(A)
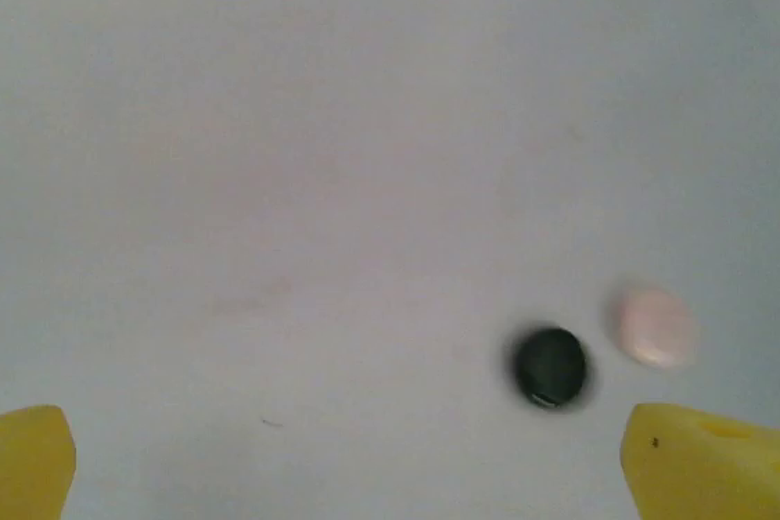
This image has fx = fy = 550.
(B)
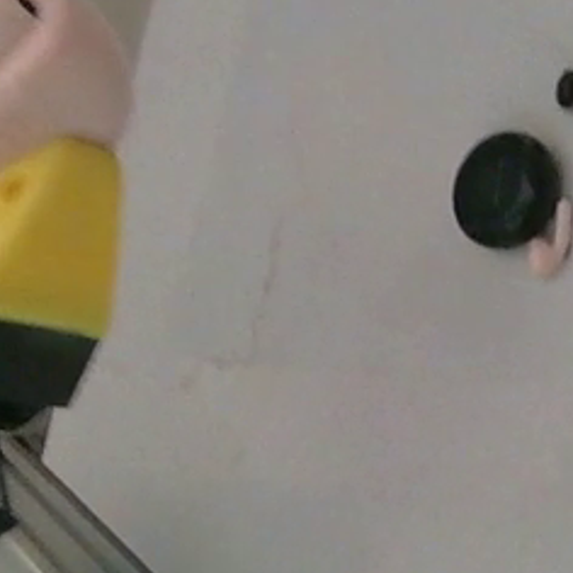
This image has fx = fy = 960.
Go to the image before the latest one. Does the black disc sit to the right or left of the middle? right
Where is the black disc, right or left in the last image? right
